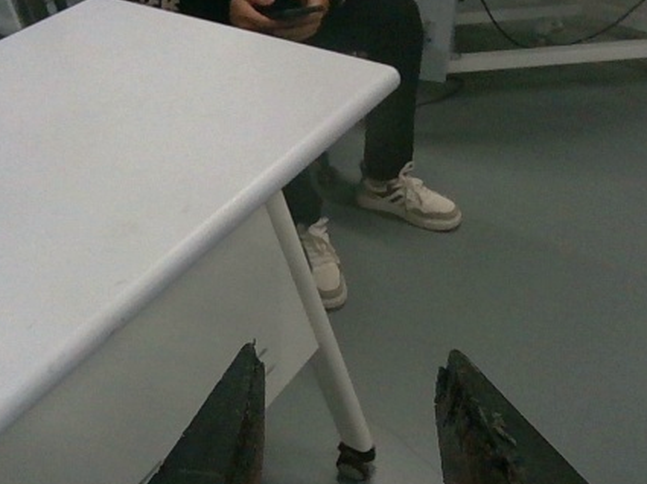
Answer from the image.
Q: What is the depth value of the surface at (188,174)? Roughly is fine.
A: approx. 508 millimetres
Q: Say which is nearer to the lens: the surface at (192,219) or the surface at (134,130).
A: the surface at (192,219)
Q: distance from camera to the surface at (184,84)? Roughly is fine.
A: approx. 627 millimetres
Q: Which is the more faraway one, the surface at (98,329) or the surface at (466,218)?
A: the surface at (466,218)
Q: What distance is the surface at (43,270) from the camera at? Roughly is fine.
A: approx. 437 millimetres
